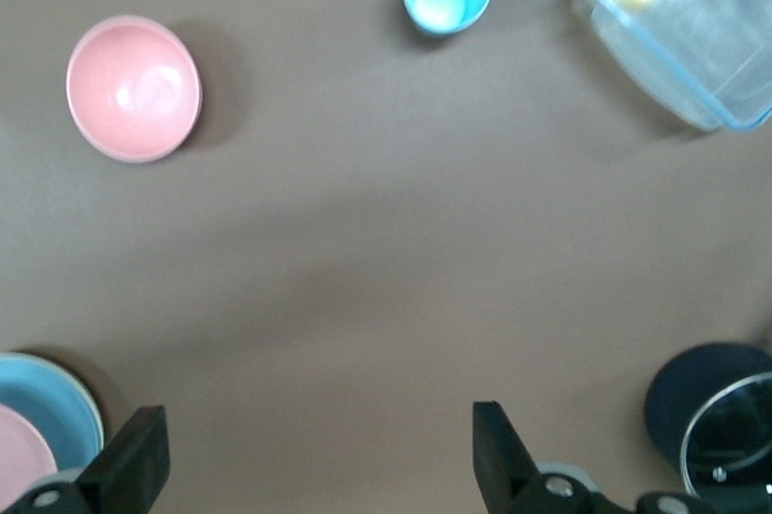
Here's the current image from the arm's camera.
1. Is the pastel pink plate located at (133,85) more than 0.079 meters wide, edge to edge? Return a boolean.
True
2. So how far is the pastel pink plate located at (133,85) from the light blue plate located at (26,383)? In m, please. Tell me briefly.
~0.367 meters
